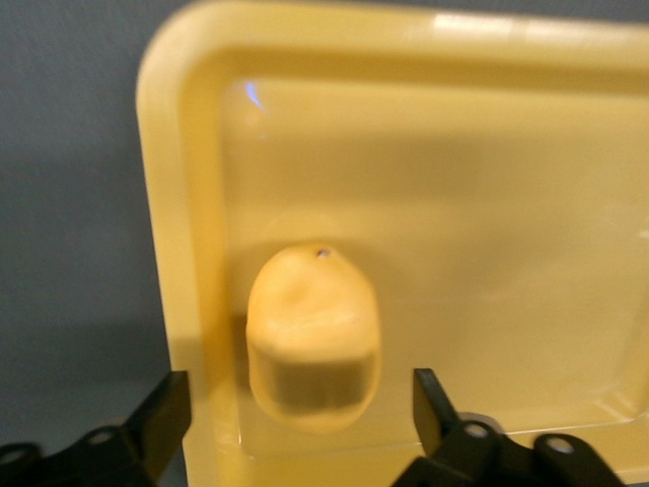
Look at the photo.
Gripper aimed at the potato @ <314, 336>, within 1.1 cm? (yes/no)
no
